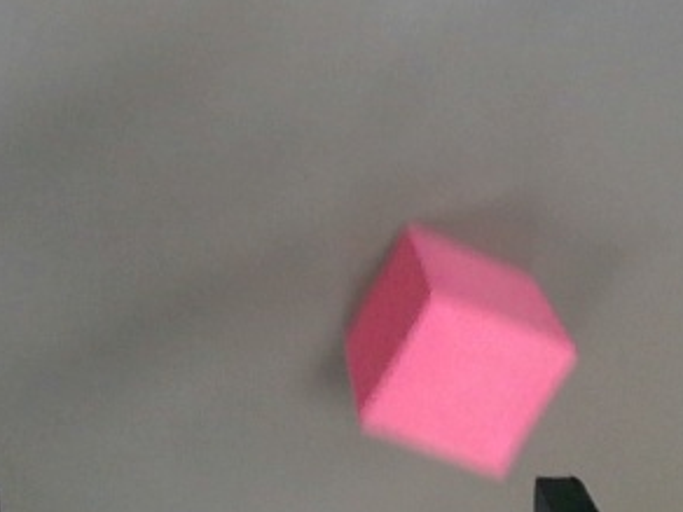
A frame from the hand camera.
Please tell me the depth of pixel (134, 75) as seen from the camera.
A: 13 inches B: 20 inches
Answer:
A
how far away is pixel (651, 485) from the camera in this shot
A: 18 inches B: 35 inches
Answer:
A
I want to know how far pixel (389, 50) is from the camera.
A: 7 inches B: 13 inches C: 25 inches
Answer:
B
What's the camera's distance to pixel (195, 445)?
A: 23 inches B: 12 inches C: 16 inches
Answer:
C
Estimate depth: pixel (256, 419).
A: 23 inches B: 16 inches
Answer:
B
